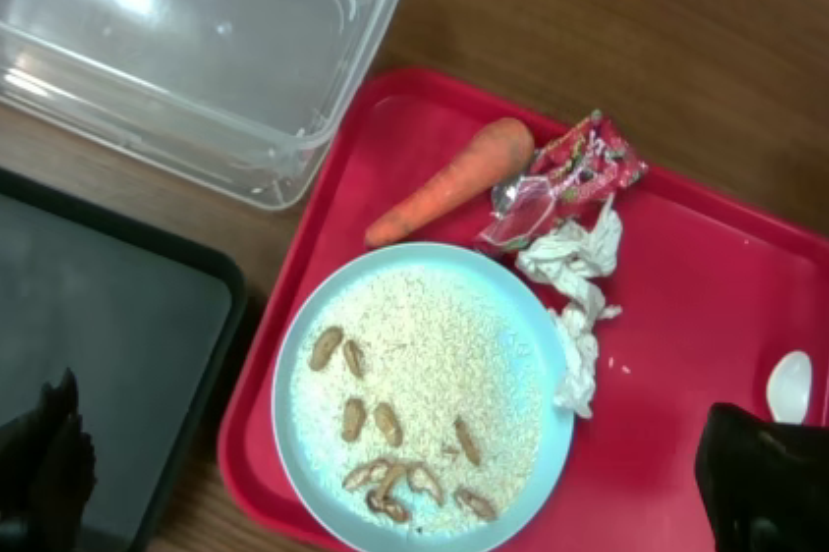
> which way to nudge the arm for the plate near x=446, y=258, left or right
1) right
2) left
1
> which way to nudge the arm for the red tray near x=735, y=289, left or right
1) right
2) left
1
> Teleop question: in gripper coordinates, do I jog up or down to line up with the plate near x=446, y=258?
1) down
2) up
1
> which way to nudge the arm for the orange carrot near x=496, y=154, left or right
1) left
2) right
2
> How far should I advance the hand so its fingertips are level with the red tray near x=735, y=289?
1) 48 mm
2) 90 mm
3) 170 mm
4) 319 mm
4
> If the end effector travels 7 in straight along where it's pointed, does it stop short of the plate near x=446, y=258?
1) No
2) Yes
2
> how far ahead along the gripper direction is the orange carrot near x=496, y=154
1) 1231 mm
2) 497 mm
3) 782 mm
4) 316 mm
4
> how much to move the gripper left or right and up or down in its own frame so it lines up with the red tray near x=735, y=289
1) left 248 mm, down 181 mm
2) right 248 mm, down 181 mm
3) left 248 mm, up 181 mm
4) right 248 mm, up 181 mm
2
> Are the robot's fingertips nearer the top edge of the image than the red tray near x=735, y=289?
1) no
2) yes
1
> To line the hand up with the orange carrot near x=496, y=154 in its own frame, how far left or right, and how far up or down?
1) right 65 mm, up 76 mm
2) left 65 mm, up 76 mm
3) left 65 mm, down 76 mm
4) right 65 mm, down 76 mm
4
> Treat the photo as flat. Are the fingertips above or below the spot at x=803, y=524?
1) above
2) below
1
